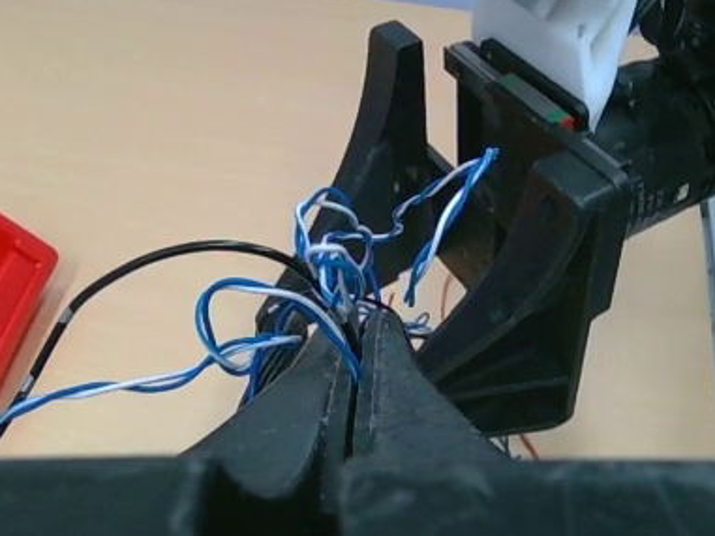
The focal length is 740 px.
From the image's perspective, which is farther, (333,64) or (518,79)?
(333,64)

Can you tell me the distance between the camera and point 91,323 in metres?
0.478

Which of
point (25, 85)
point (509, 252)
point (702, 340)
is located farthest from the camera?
point (25, 85)

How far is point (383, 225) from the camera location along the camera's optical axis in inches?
10.70

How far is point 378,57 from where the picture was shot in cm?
24.4

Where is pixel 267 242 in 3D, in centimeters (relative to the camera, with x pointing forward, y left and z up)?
(52.2, 6.3, 1.8)

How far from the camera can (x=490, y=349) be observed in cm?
22.4

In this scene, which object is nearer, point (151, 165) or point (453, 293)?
point (453, 293)

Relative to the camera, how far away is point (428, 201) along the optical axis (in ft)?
0.901

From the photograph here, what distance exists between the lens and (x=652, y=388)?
44.3cm

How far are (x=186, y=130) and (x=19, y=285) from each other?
0.204 m

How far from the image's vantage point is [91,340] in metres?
0.469

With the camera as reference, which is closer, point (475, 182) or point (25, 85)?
point (475, 182)

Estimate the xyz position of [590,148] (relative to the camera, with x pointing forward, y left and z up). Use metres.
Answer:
(0.192, -0.062, 0.032)

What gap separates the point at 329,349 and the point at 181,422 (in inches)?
13.28

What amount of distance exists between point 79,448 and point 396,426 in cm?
38.2

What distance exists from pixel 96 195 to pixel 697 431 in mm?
440

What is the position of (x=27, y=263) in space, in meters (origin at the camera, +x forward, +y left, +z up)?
(0.462, 0.203, 0.003)

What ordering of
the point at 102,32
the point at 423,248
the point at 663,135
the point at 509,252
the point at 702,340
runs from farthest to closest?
the point at 102,32 > the point at 702,340 > the point at 423,248 > the point at 663,135 > the point at 509,252

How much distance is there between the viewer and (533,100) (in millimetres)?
205

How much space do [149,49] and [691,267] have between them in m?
0.501

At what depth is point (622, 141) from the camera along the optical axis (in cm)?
22.2

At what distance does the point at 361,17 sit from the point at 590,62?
56.1 centimetres
